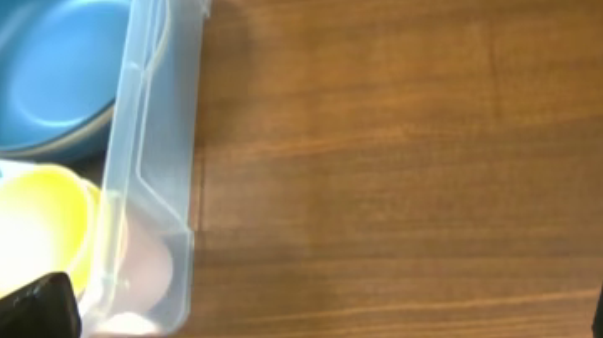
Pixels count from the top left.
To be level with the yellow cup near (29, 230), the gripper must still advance 16.0 centimeters.
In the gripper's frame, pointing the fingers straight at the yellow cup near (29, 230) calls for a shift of 17.2 centimeters to the left and 11.0 centimeters down.
